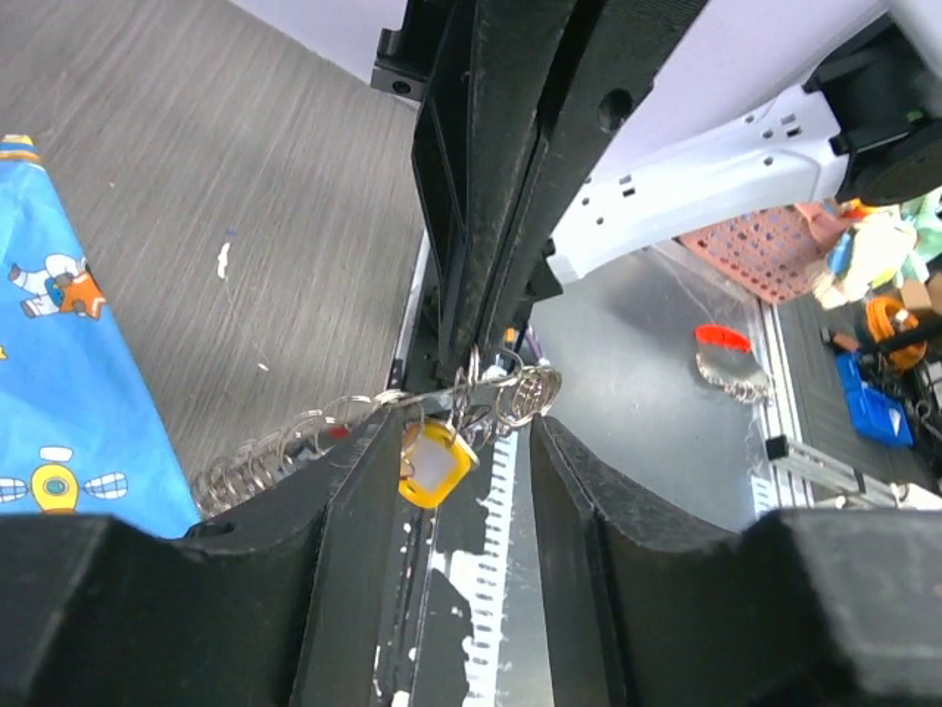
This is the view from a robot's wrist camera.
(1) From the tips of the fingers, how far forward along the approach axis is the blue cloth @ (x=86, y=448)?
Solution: 8.9 centimeters from the fingertips.
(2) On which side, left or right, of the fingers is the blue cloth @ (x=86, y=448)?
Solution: Should be left.
